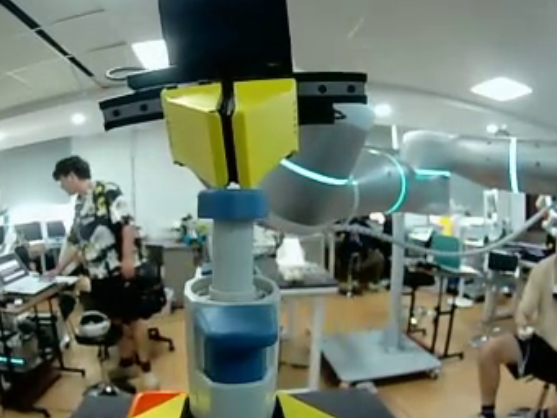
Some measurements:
Which object lies further away from the lens, the surface at (x=464, y=289) or the surface at (x=38, y=15)? Answer: The surface at (x=464, y=289)
The surface at (x=111, y=361) — depth? Answer: About 2.27 meters
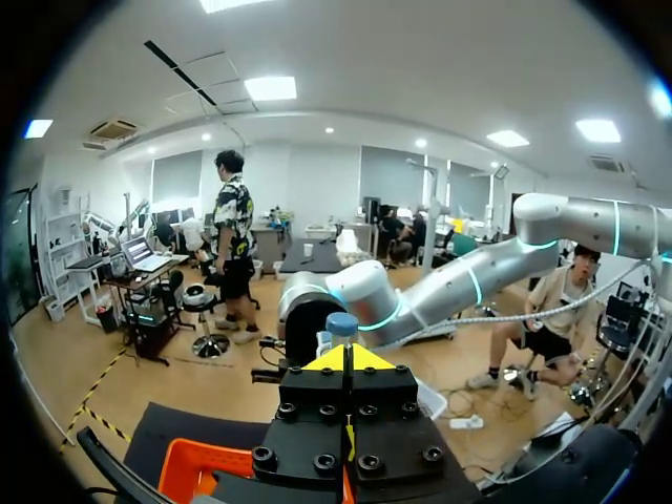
Which object lies further away from the lens, the surface at (x=377, y=236) or the surface at (x=504, y=295)? Answer: The surface at (x=377, y=236)
The surface at (x=520, y=162) — depth? Answer: About 3.56 meters
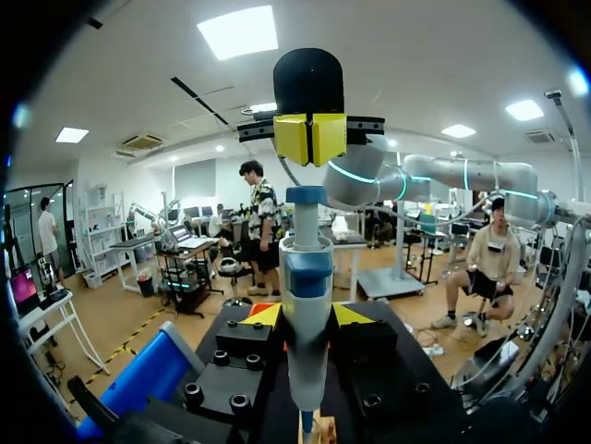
Which object lies further away from the lens, the surface at (x=233, y=300) or the surface at (x=443, y=138)? Answer: The surface at (x=443, y=138)
The surface at (x=197, y=282) — depth? Answer: About 2.35 meters
